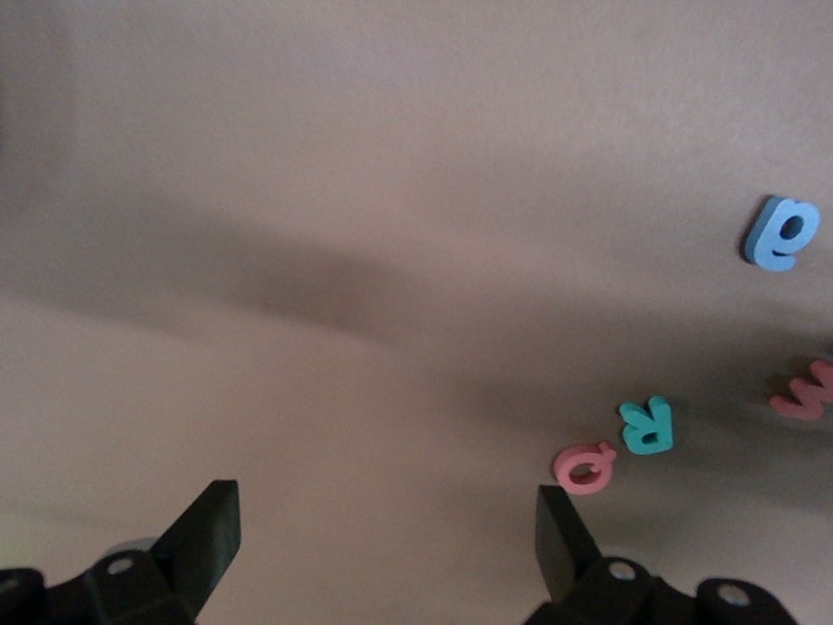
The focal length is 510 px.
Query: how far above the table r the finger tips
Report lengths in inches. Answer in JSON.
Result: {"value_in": 4}
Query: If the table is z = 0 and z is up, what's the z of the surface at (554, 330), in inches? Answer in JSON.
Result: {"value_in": 0}
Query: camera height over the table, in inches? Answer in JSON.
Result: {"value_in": 9}
